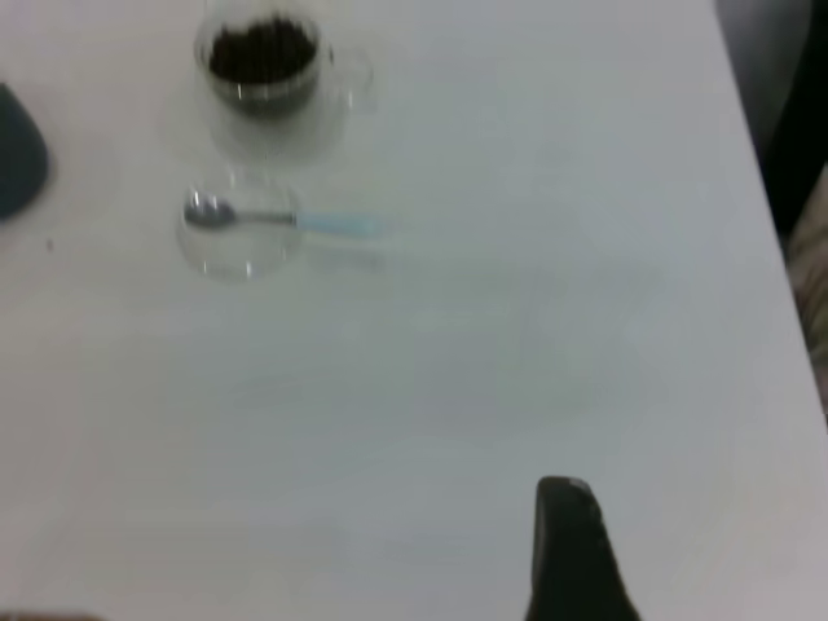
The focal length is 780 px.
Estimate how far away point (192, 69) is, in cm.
62.8
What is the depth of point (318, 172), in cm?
58.1
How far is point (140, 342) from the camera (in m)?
0.514
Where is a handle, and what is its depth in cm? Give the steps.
Pixel: (360, 227)
Edge pixels: (296, 224), (379, 226)
Apparent size = √((379 - 296)² + (226 - 224)²) = 83 px
True size ≈ 5.9 cm
Distance = focal length · true size / apparent size = 780 · 5.9 / 83 = 55.4 cm
